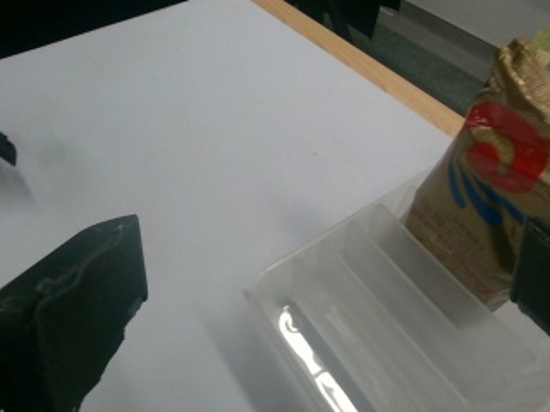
What depth does the camera see the spot at 116,141 at?
around 0.389 m

Give me the depth of the bag seen at 518,181.
around 0.145 m

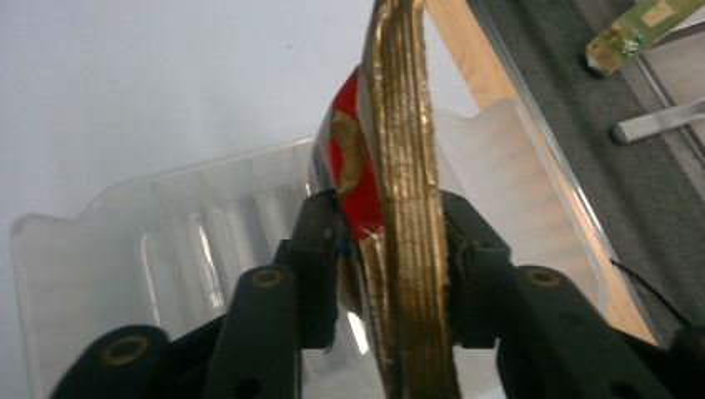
What depth does the camera see the spot at 163,245 at?
around 0.230 m

Give me the depth of the packet seen at 404,206.
around 0.055 m

